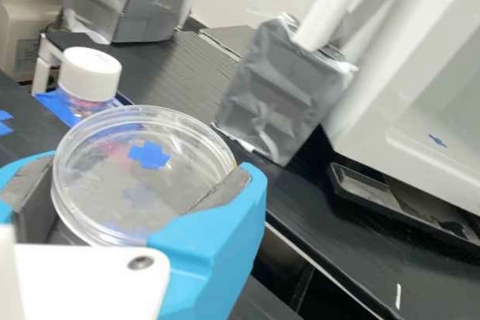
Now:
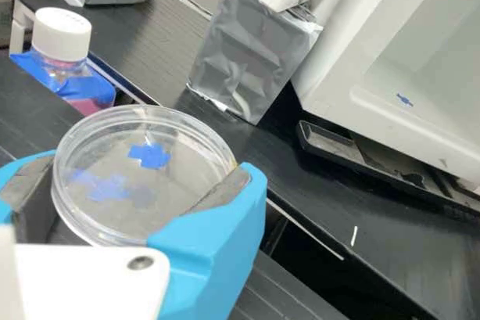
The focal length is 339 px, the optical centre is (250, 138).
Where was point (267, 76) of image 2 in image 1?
[297, 116]
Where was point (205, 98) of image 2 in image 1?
[231, 138]
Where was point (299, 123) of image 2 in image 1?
[331, 166]
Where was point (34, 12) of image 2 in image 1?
[61, 51]
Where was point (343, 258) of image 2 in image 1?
out of view
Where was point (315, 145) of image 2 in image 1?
[348, 190]
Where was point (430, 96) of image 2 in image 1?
[460, 136]
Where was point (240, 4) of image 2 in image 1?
[271, 43]
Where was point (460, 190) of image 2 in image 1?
out of view
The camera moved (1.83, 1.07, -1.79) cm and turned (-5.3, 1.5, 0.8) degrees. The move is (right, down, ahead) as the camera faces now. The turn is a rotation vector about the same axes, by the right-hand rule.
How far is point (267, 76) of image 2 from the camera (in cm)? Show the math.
Same point in image 1: (297, 116)
Lens distortion: small
Corrected for the turn = (297, 116) rotated by (5.3, -1.5, -0.8) degrees = (288, 84)
Shift in x = 288 - 267 = 21 px
Pixels from centre = 288 - 250 = 38 px
Depth = (focal length · move right - pixels from centre · move ahead) / shift = (339 · 1.83 - 38 · (-1.79)) / 21 = (620.37 - (-68.02)) / 21 = 688.39 / 21 = 32.8 cm
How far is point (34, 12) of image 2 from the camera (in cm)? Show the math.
Same point in image 1: (61, 51)
Lens distortion: small
Corrected for the turn = (61, 51) rotated by (5.3, -1.5, -0.8) degrees = (42, 18)
Shift in x = 42 - 34 = 8 px, too small to triangulate
Depth ≈ 34.4 cm
